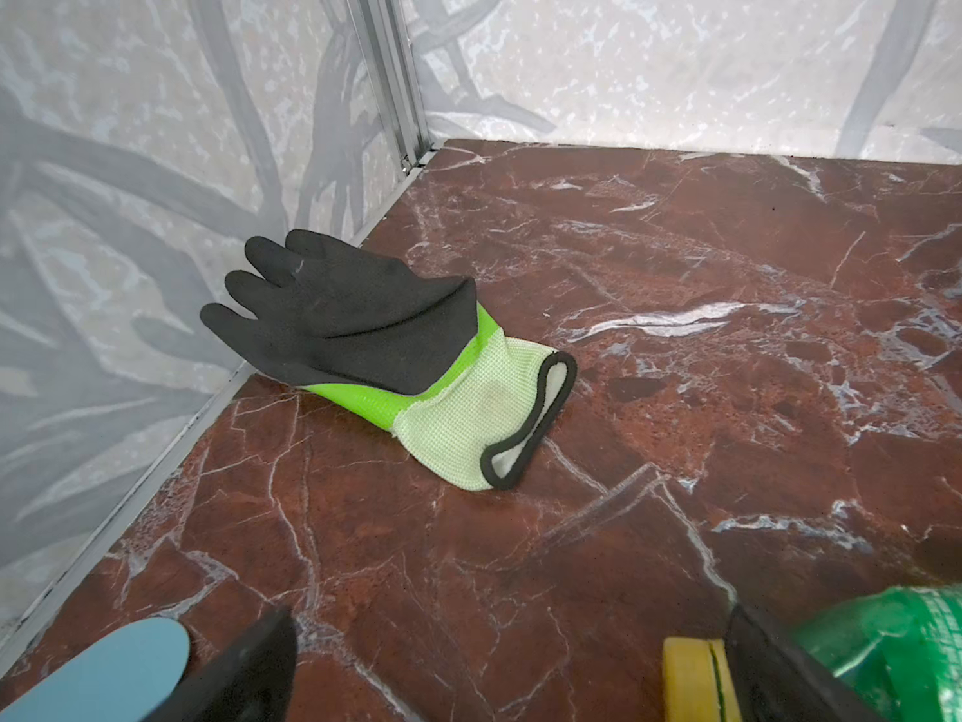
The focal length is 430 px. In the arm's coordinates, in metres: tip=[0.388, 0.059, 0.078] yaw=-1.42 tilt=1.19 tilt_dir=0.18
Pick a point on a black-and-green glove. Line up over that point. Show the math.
Black-and-green glove: pixel (384, 340)
Going straight down, the gripper lands at: (524, 693)
Error right in the image ≈ -0.069 m
Error up in the image ≈ 0.150 m
Image right, in the arm's axes = (cos(yaw), sin(yaw)) = (cos(-1.42), sin(-1.42)) = (0.150, -0.989)
Image up, in the arm's axes = (-sin(yaw), cos(yaw)) = (0.989, 0.150)
Move = error right · image right + error up · image up = -0.069 · (0.150, -0.989) + 0.150 · (0.989, 0.150) = (0.138, 0.091) m
New position = tip + move = (0.388, 0.059) + (0.138, 0.091) = (0.526, 0.150) m
Length of the move = √(0.138² + 0.091²) = 0.165 m
Already lined up (within 0.02 m)? 0.165 ≥ 0.02, so no
